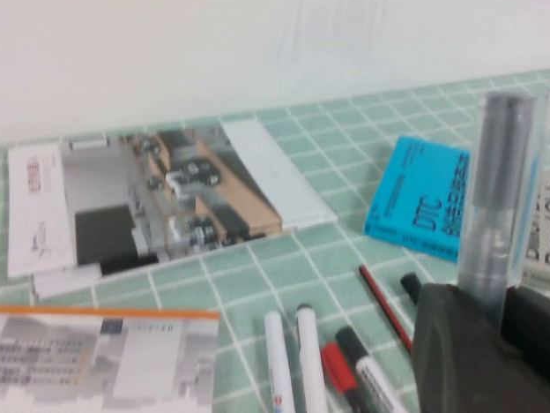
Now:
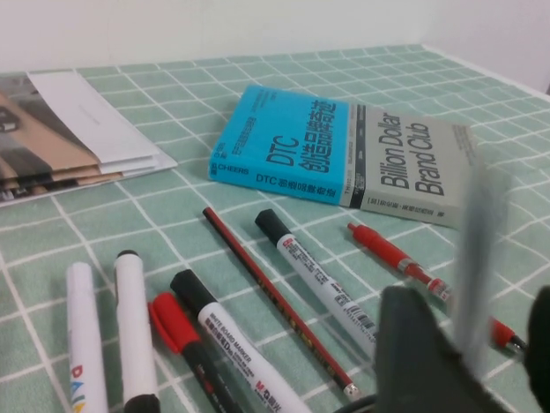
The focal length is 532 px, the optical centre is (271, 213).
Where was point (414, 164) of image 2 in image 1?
[547, 232]
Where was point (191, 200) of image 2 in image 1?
[349, 255]
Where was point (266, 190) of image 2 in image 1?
[410, 247]
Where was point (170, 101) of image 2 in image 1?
[331, 147]
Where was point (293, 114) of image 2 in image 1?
[438, 170]
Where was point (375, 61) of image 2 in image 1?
[526, 91]
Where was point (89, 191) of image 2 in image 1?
[273, 242]
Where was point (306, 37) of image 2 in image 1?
[458, 70]
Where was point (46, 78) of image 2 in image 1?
[235, 127]
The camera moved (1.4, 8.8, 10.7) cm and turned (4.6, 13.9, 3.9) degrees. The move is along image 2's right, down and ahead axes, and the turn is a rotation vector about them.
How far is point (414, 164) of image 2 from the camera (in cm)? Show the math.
Same point in image 1: (547, 232)
Lens distortion: small
With the camera's turn undone = (547, 232) rotated by (-4.6, -13.9, -3.9) degrees = (402, 258)
Parallax in y = 258 - 164 = 94 px
Pixels from centre = 258 - 213 = 45 px
Depth = (focal length * move down - pixels from centre * move ahead) / parallax = (532 * 8.8 - 45 * 10.7) / 94 = (4681.6 - 481.5) / 94 = 4200.1 / 94 = 44.7 cm
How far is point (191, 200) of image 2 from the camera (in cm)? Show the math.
Same point in image 1: (349, 255)
Lens distortion: small
With the camera's turn undone = (349, 255) rotated by (-4.6, -13.9, -3.9) degrees = (224, 297)
Parallax in y = 297 - 200 = 97 px
Pixels from centre = 297 - 213 = 84 px
Depth = (focal length * move down - pixels from centre * move ahead) / parallax = (532 * 8.8 - 84 * 10.7) / 97 = (4681.6 - 898.8) / 97 = 3782.8 / 97 = 39.0 cm
